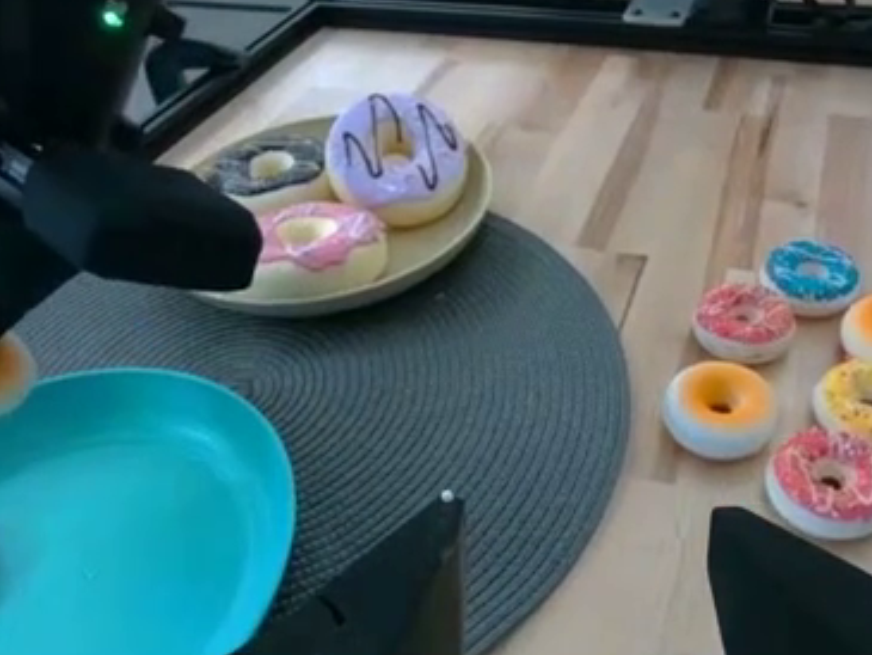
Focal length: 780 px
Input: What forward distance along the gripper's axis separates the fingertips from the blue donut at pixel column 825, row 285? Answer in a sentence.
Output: That'd be 281 millimetres.
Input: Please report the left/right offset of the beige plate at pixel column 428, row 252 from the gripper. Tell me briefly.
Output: Just about 67 millimetres to the left.
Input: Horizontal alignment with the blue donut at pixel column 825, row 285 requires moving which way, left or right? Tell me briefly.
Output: Right!
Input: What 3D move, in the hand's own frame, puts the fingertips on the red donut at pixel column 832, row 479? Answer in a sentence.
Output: In the end effector's own frame, reaching the red donut at pixel column 832, row 479 takes a move of 112 millimetres to the right, 81 millimetres down and 186 millimetres forward.
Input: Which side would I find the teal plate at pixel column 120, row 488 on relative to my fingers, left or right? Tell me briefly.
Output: Should be left.
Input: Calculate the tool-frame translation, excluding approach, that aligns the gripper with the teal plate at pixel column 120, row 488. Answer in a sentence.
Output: It's 186 millimetres to the left and 93 millimetres down in the gripper's frame.
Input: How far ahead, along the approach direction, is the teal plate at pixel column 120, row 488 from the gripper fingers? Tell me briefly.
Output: 201 millimetres ahead.
